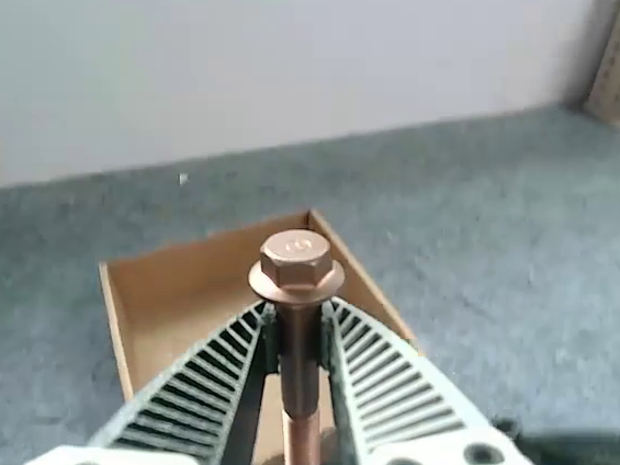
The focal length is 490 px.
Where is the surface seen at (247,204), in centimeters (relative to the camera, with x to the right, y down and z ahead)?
(-5.6, -2.5, 44.4)

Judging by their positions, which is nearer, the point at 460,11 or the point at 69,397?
the point at 69,397

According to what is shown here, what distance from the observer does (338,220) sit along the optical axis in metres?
0.432

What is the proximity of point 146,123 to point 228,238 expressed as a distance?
0.594 feet

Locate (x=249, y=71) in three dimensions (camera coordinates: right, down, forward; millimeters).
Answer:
(-56, -148, 457)

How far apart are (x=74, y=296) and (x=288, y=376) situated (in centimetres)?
28.8

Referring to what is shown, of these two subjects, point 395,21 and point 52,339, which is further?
point 395,21

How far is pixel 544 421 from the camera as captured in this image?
0.973 ft

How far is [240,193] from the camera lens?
1.495 feet

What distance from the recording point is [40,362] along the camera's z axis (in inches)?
12.37

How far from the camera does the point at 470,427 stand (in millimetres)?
81

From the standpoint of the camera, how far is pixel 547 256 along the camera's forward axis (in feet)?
1.339

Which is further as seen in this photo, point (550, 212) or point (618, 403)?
point (550, 212)

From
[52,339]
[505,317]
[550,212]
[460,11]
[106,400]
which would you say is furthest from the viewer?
[460,11]

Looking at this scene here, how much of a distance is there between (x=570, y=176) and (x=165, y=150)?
401 millimetres

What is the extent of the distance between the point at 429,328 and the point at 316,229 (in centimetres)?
10.5

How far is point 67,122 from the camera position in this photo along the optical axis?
43.1cm

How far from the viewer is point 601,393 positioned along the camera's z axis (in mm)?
313

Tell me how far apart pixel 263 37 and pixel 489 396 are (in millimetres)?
342

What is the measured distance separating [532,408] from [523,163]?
28.7 cm

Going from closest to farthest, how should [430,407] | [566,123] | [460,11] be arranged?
[430,407]
[460,11]
[566,123]

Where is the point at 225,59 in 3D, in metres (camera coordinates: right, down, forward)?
(-0.075, -0.154, 0.443)

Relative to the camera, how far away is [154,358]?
1.035 feet
